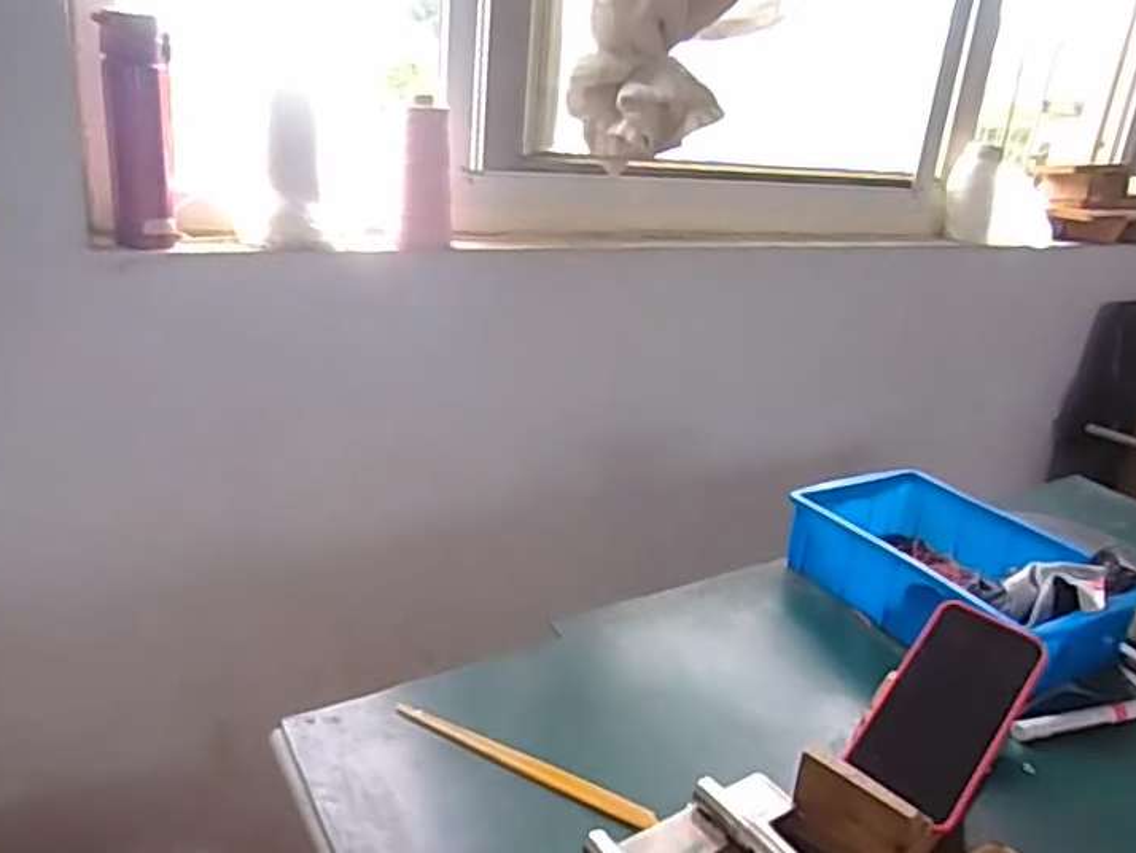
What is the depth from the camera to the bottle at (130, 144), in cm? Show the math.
Opposite edges: (128, 12), (153, 250)
Real span across the view: about 24.7 cm
Span in the image = sqrt((153 - 128)^2 + (250 - 12)^2) = 239 px
Focal length: about 880 px
Depth = focal length * real span / span in the image = 880 * 24.7 / 239 = 90.9 cm
